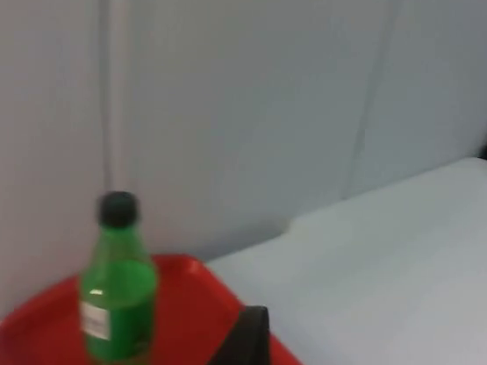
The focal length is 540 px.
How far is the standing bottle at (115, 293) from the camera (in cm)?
41.8
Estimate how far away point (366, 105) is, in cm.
78.6
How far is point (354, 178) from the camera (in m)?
0.88
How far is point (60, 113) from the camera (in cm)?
49.6
